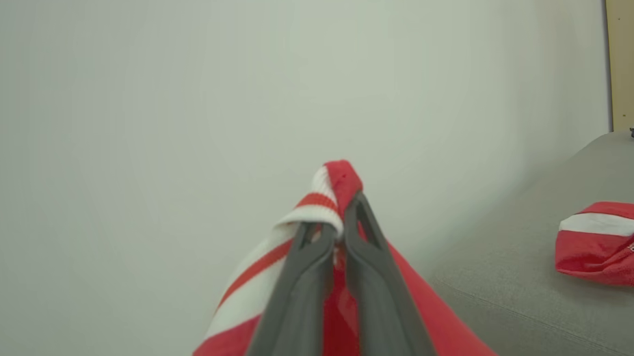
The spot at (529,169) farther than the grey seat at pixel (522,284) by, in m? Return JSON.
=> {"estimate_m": 0.631}
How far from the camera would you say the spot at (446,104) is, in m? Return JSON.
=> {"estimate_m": 0.958}
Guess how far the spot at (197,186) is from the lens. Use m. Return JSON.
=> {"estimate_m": 0.680}
